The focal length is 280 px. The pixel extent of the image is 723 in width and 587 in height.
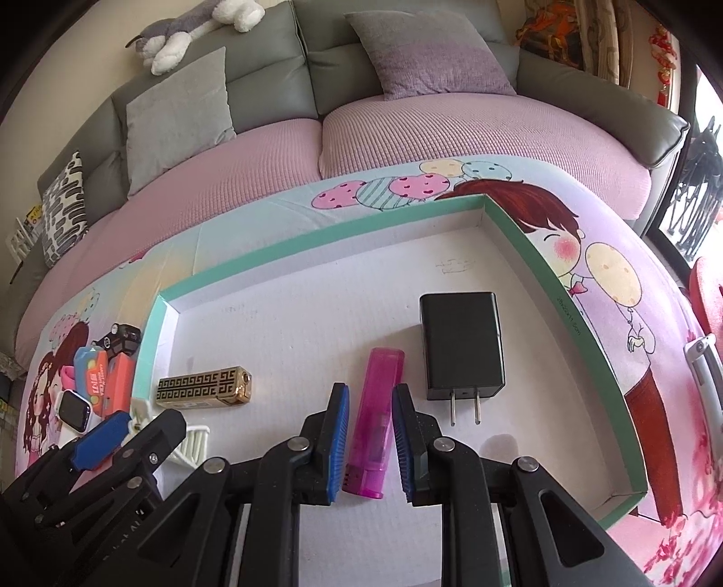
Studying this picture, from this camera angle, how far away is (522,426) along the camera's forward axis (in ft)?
0.413

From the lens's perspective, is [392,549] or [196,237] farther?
[196,237]

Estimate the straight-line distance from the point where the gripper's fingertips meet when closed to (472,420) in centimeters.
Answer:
5.8

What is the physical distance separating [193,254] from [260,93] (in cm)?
70.6

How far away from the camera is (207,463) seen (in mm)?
65

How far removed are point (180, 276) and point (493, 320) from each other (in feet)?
0.974

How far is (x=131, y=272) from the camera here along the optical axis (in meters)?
0.294

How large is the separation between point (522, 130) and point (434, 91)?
325 millimetres

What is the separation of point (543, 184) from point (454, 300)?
0.762 ft

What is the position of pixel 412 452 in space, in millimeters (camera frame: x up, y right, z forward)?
(-39, 14, 75)

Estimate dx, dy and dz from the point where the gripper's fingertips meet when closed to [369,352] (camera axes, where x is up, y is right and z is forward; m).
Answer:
(0.016, 0.001, 0.038)

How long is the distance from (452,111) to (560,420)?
567 millimetres

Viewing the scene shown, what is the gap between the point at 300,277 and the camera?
0.211 meters

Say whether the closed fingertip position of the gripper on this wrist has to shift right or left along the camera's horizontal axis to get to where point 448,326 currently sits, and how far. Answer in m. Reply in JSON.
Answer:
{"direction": "right", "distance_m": 0.039}

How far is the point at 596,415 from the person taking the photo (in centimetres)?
11.2

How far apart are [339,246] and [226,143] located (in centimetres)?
66.3

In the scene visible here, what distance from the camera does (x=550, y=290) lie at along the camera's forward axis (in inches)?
5.79

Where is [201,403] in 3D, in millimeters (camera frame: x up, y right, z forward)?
(-56, -109, 154)

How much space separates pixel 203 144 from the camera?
1.845ft

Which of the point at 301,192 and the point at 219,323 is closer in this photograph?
the point at 219,323

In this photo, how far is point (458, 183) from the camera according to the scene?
254 millimetres

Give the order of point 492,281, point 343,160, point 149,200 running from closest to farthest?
1. point 492,281
2. point 343,160
3. point 149,200

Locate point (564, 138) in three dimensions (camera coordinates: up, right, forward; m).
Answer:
(0.356, 0.389, 0.355)

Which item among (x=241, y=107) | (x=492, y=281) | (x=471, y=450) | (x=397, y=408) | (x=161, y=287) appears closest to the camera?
(x=471, y=450)

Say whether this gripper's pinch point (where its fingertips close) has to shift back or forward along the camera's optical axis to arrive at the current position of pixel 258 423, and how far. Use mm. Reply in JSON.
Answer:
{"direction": "forward", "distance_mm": 23}

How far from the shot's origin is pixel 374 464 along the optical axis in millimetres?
122

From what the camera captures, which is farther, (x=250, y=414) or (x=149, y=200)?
(x=149, y=200)
